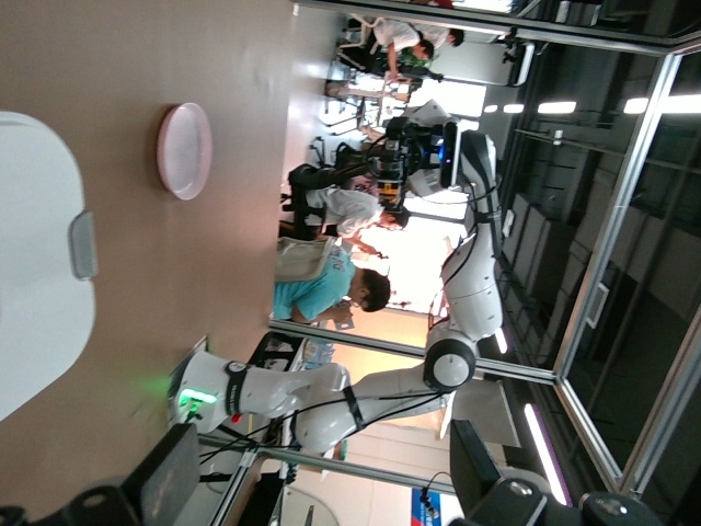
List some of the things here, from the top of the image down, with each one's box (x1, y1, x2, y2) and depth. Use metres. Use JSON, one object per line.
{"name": "pink plate", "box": [157, 103, 212, 201], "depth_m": 0.807}
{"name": "beige chair", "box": [276, 237, 336, 282], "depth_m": 2.348}

